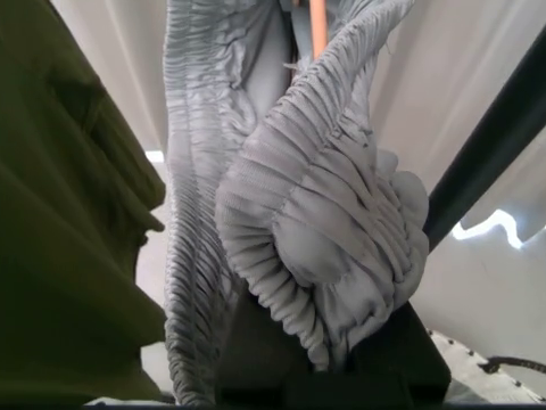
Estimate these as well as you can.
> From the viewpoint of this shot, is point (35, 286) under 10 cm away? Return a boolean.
False
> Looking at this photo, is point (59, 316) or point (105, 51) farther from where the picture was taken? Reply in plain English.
Point (105, 51), I'd say.
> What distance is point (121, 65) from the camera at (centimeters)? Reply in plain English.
Somewhere near 104.0 cm.
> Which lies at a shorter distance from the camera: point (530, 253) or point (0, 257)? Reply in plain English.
Going with point (0, 257).
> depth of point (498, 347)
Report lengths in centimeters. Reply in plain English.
Point (498, 347) sits about 108.9 cm away.
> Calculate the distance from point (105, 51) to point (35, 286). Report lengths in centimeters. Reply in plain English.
Roughly 87.5 cm.
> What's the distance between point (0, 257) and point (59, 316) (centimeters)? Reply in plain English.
I'd say 9.0 cm.
